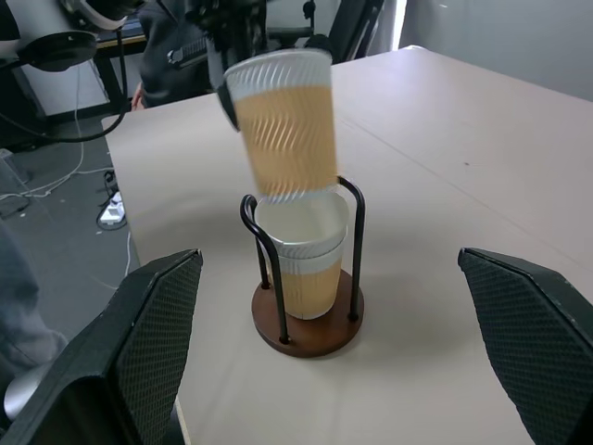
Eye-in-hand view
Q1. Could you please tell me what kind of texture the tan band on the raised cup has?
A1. The tan band has a wavy, ridged texture.

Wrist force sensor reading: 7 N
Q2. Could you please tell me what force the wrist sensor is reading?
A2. The wrist force sensor is reading 7 N.

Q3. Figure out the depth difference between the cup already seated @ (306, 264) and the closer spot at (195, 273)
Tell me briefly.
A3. 0.164 metres more distance.

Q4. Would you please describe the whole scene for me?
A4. A pale table holds a rack with a round brown base and black wire loops, with a paper cup standing inside it. A second, similar cup is held above it by a dark gripper. Dark gripper fingers show at the lower left and right edges, and cables lie on the grey floor beyond the table.

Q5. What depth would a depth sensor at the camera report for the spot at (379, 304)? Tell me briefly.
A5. Somewhere near 0.331 metres.

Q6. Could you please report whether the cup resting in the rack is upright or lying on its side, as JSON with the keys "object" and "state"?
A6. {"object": "cup in the rack", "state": "upright"}

